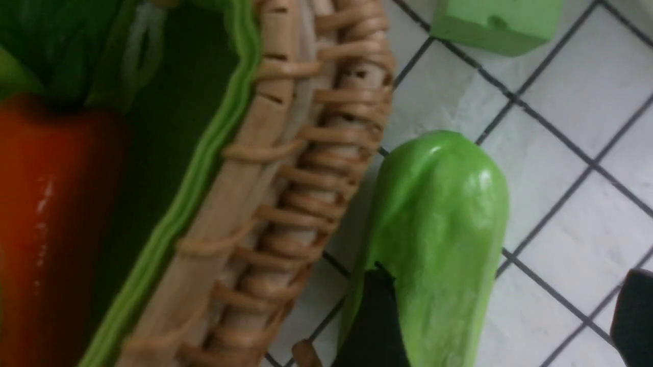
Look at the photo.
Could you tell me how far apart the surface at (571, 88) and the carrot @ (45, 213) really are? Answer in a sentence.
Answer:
The Euclidean distance from the surface at (571, 88) to the carrot @ (45, 213) measures 192mm.
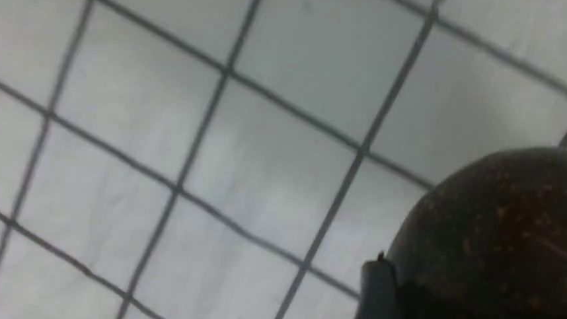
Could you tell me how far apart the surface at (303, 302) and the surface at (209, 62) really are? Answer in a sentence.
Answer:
The Euclidean distance from the surface at (303, 302) to the surface at (209, 62) measures 89mm.
